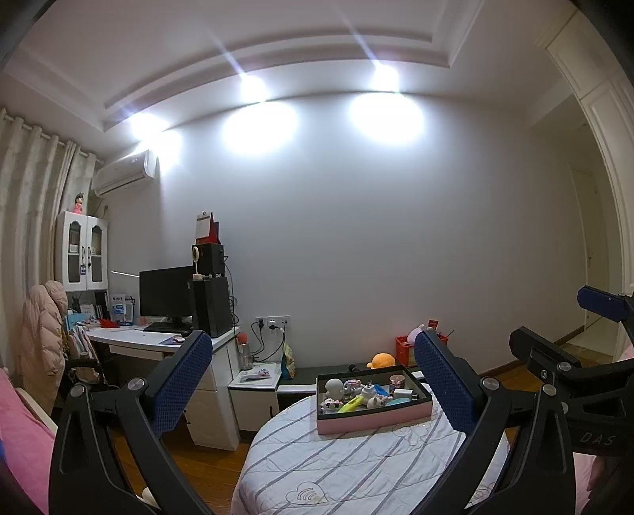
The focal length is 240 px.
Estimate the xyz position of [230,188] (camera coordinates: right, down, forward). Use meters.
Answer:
(-0.616, -0.547, 1.727)

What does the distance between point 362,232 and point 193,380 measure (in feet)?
5.35

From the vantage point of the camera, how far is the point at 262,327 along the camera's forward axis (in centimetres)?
164.1

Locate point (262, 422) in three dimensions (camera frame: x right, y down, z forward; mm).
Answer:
(-297, 997, 1247)

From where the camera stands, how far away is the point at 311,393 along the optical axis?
1.25 metres

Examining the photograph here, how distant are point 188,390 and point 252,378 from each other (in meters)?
1.46

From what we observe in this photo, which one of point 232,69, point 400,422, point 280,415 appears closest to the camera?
point 400,422

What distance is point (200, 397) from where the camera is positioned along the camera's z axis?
1.12 m

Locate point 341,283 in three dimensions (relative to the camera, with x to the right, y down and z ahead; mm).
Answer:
(204, 150, 1641)

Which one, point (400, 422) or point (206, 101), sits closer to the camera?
point (400, 422)

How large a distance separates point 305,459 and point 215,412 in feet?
3.38

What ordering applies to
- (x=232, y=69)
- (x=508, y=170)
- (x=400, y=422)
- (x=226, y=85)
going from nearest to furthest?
1. (x=400, y=422)
2. (x=232, y=69)
3. (x=226, y=85)
4. (x=508, y=170)

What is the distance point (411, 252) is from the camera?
1628mm

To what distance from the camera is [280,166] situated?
1.71 m

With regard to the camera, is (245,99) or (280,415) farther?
(245,99)

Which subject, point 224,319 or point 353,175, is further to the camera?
point 353,175

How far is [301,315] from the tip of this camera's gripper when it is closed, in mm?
1553

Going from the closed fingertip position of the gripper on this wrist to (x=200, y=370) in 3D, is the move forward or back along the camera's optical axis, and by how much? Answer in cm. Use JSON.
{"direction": "back", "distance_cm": 3.2}

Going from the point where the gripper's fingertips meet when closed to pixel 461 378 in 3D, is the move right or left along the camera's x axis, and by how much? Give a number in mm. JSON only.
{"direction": "right", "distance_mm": 57}

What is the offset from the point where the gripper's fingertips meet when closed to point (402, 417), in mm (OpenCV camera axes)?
(214, 332, 325)

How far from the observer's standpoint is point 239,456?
107.1 cm

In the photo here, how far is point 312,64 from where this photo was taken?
4.513 ft

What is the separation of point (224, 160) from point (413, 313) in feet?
6.07

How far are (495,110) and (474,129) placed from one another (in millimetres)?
553

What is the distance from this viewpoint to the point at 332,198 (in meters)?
1.68

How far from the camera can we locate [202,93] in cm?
149.3

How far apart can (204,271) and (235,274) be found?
0.30m
